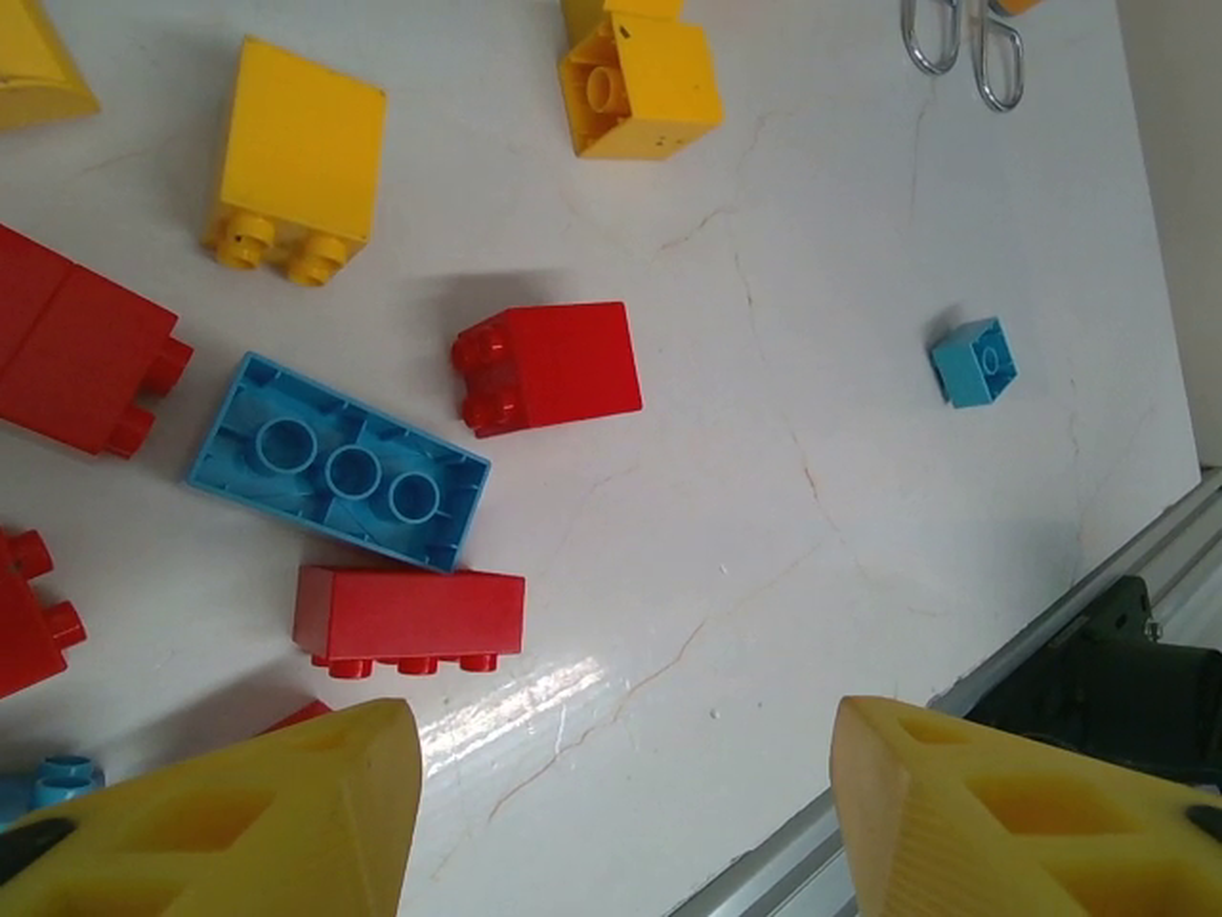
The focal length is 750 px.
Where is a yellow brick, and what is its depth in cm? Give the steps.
Position in the image: (302, 148)
Edge pixels: (282, 262), (322, 66)
Apparent span = sqrt((322 - 282)^2 + (262 - 66)^2) = 200 px
Real span ≈ 4.5 cm
Distance = focal length * real span / apparent span = 750 * 4.5 / 200 = 16.9 cm
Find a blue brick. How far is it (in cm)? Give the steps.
Position in the image: (294, 449)
Edge pixels: (217, 416), (467, 531)
Apparent span = sqrt((467 - 217)^2 + (531 - 416)^2) = 275 px
Real span ≈ 6.3 cm
Distance = focal length * real span / apparent span = 750 * 6.3 / 275 = 17.2 cm
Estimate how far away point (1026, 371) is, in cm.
41.2
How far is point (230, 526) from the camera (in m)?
0.179
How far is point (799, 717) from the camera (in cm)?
28.9
